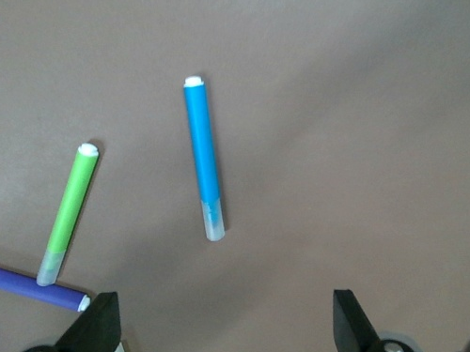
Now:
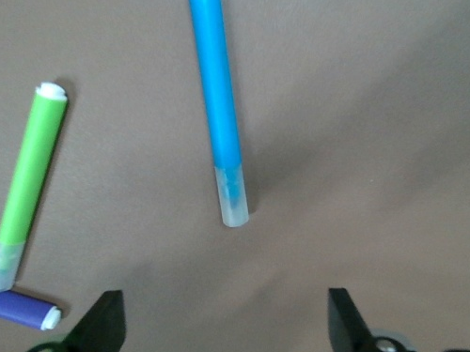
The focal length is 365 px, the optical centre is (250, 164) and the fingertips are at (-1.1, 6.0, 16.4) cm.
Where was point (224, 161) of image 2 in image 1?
[207, 198]
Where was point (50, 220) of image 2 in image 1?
[84, 233]
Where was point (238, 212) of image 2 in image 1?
[217, 230]
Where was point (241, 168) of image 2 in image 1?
[219, 201]
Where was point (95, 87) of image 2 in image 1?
[117, 146]
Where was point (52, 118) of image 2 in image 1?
[88, 168]
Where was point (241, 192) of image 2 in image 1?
[219, 218]
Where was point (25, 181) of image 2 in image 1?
[69, 210]
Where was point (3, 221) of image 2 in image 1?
[51, 237]
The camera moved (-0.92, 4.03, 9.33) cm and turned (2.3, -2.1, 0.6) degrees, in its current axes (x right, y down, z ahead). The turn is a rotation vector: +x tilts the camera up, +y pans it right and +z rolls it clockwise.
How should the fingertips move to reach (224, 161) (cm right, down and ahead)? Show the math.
In image 1: (207, 198)
Lens distortion: small
Without the rotation = (207, 198) rotated by (-2.3, 2.1, -0.6) degrees = (221, 213)
Shift in y = 213 - 161 = 52 px
Pixels from centre = 213 - 164 = 49 px
Depth = (focal length · move down - pixels from centre · move ahead) / shift = (365 · 4.03 - 49 · 9.33) / 52 = (1470.95 - 457.17) / 52 = 1013.78 / 52 = 19.5 cm
Right of the camera = (x - centre x) · depth / focal length = (224 - 250) · 19.5 / 365 = -1.4 cm
Down from the camera = (y - centre y) · depth / focal length = (161 - 164) · 19.5 / 365 = -0.2 cm
From the fingertips = (right, down, depth) - fingertips = (-1.4, -0.2, 19.5) - (-1.1, 6.0, 16.4) = (-0.3, -6.2, 3.1) cm
If I closed now, would that point be between the fingertips? no
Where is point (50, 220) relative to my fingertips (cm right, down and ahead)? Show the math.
In image 1: (84, 233)
Lens distortion: small
Without the rotation = (84, 233) rotated by (-2.3, 2.1, -0.6) degrees = (99, 249)
Shift in x = 99 - 50 = 49 px
Pixels from centre = 99 - 250 = -151 px
Depth = (focal length · move right - pixels from centre · move ahead) / shift = (365 · (-0.92) - (-151) · 9.33) / 49 = (-335.8 - (-1408.83)) / 49 = 1073.03 / 49 = 21.9 cm
Right of the camera ≈ -12.2 cm
Down from the camera ≈ 3.3 cm
From the fingertips = (right, down, depth) - fingertips = (-12.2, 3.3, 21.9) - (-1.1, 6.0, 16.4) = (-11.1, -2.7, 5.5) cm
If I closed now, would that point be between the fingertips? no
